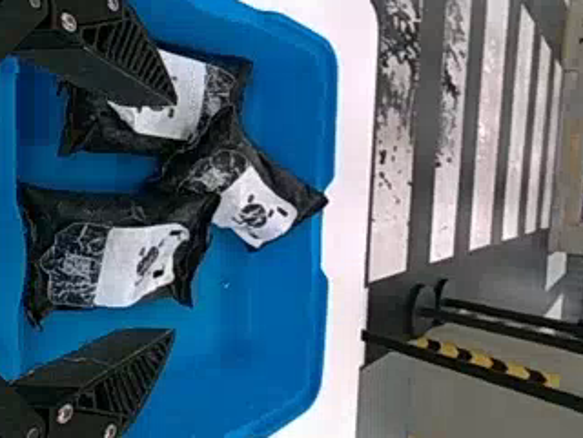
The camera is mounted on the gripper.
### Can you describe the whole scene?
Three black packets with white labels lie in a blue bin, with dark gripper fingers reaching in from the left. To the right of the bin is a pale edge, and beyond it are light stripes on a grey surface and a bar with black and yellow markings.

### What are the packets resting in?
A blue bin.

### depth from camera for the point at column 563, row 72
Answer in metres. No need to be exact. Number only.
5.3

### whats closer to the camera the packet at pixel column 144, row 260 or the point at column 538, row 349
packet at pixel column 144, row 260

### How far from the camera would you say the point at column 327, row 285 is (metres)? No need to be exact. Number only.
0.4

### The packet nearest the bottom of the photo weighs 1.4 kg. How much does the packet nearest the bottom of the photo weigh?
It weighs 1.4 kg.

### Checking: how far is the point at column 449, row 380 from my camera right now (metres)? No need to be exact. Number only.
2.3

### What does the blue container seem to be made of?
It seems to be made of smooth plastic.

